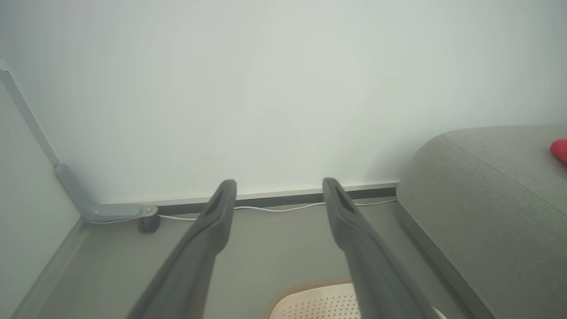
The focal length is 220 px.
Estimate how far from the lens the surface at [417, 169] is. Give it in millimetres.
around 588 mm
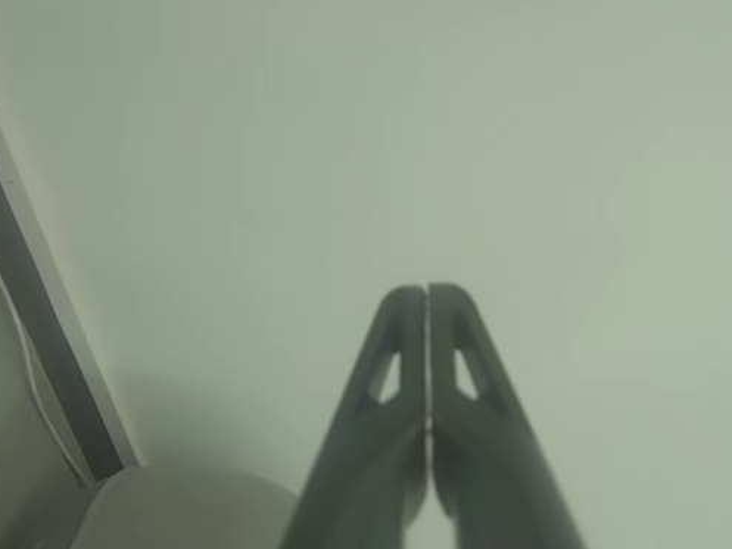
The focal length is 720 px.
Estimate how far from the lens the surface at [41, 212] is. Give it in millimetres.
around 788 mm
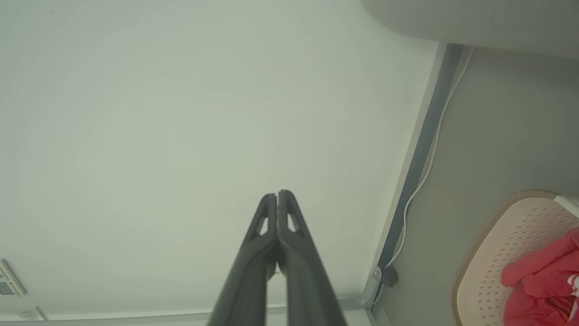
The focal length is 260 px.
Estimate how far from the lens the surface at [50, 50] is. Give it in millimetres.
around 508 mm
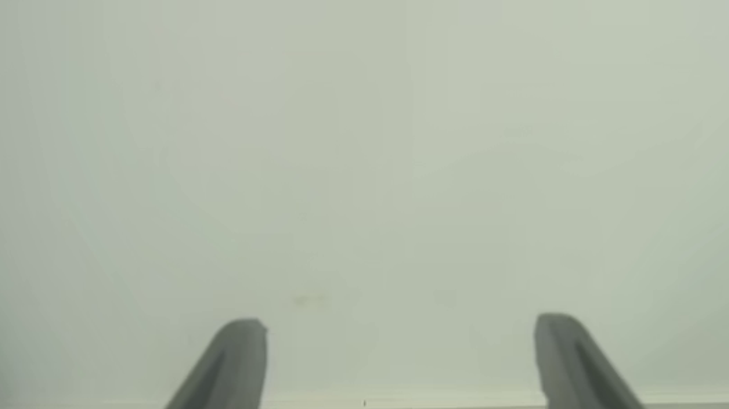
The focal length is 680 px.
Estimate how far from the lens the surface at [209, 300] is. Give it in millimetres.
around 708 mm
